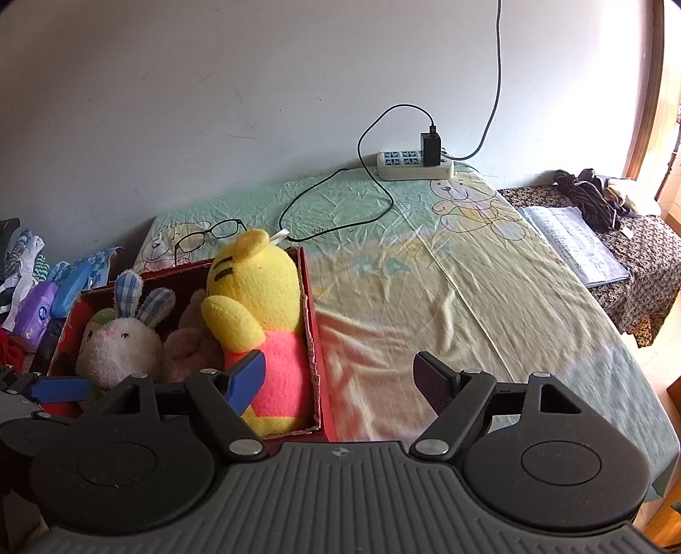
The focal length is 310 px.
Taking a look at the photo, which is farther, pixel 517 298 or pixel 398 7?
pixel 398 7

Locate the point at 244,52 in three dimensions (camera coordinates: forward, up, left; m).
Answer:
(0.479, 0.430, 0.186)

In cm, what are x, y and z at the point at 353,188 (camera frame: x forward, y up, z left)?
(63.7, 17.9, -2.4)

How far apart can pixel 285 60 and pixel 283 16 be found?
9.6 cm

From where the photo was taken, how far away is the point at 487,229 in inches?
19.99

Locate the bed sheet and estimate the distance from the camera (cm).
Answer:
(490, 298), 40.2 cm

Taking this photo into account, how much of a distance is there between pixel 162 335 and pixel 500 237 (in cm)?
51.6

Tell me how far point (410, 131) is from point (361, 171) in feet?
0.502

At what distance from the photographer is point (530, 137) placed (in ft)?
2.382

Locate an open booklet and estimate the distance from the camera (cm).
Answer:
(575, 243), 62.2 cm

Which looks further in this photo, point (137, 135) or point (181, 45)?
point (137, 135)

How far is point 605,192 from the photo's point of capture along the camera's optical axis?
776 mm

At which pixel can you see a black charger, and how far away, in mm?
(431, 149), 591 mm

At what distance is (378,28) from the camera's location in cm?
49.2

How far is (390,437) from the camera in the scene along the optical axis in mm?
287

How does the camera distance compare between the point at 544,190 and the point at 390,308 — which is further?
the point at 544,190

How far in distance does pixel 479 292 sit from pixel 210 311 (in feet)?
1.148

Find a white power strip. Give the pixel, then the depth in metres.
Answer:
[415, 164], 0.631 metres

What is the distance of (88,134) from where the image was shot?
18.79 inches

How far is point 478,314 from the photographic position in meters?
0.385

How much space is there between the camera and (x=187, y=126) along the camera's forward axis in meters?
0.551
